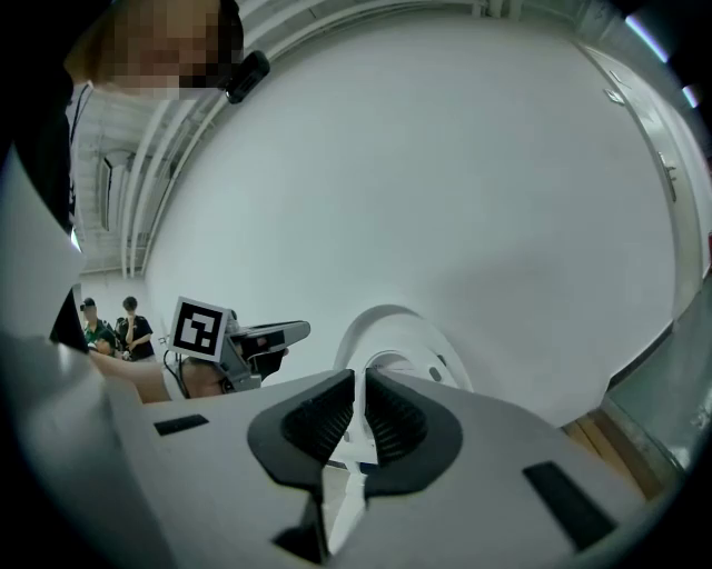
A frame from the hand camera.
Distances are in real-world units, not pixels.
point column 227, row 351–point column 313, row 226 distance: 52 centimetres
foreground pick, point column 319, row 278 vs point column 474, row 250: point column 474, row 250
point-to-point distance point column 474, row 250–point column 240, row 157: 130 centimetres
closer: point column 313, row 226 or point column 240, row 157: point column 313, row 226
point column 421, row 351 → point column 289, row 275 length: 55 centimetres
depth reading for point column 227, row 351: 17 centimetres
